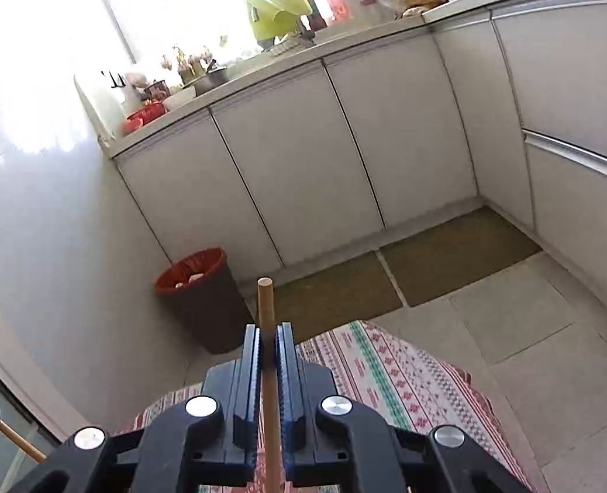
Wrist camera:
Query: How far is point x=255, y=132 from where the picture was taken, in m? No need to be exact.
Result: About 1.13m.
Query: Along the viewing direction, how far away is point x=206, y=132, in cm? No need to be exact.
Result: About 112cm.
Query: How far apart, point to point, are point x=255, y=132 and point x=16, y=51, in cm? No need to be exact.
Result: About 84cm.
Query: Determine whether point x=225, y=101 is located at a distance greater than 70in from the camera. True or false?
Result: False.
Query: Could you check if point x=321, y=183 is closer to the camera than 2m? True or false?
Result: True.
